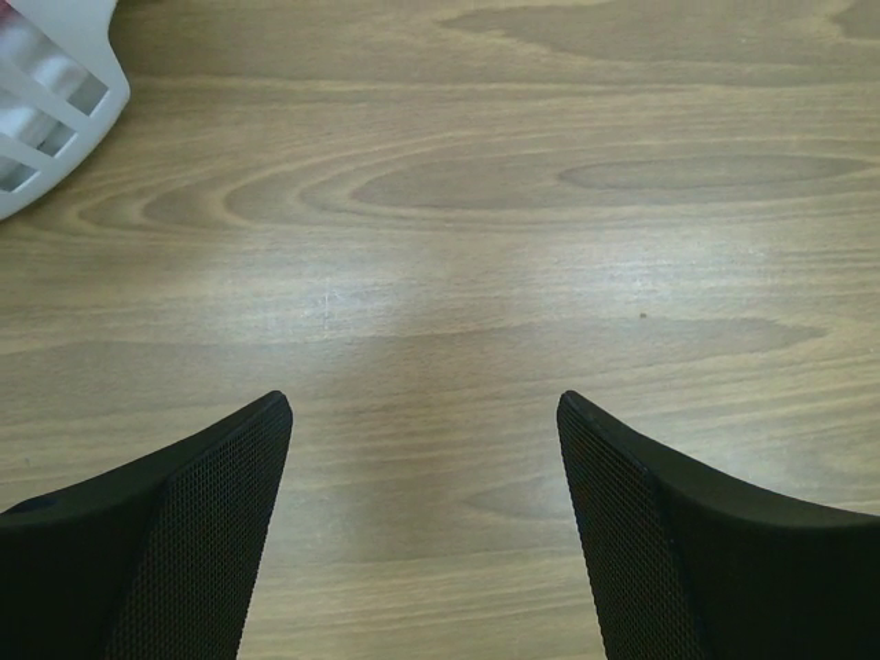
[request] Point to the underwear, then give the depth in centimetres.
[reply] I don't see any underwear in this image.
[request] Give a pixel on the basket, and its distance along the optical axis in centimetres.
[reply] (41, 112), 18.6 centimetres
